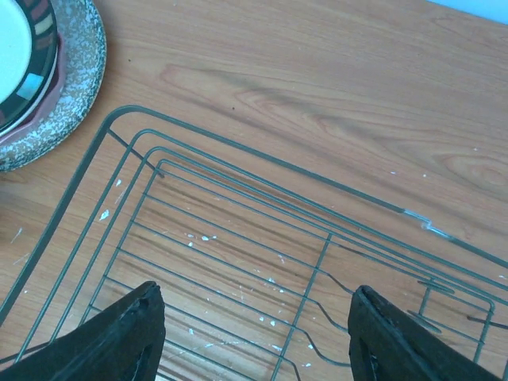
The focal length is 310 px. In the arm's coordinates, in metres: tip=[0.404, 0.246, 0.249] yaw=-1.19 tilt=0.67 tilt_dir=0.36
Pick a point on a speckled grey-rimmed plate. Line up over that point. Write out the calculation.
Speckled grey-rimmed plate: pixel (80, 25)
Going straight down, the gripper lands at: (256, 261)
Gap right in the picture ≈ -0.204 m
Gap up in the picture ≈ 0.270 m
Picture right, in the arm's axes = (cos(yaw), sin(yaw)) = (cos(-1.19), sin(-1.19)) = (0.372, -0.928)
Picture up, in the arm's axes = (-sin(yaw), cos(yaw)) = (0.928, 0.372)
Move = gap right * picture right + gap up * picture up = -0.204 * (0.372, -0.928) + 0.270 * (0.928, 0.372) = (0.175, 0.290) m
Target = tip + move = (0.404, 0.246) + (0.175, 0.290) = (0.579, 0.536) m
Distance to move = sqrt(0.175^2 + 0.290^2) = 0.339 m
Lined up to begin with (within 0.02 m)? 0.339 >= 0.02, so no
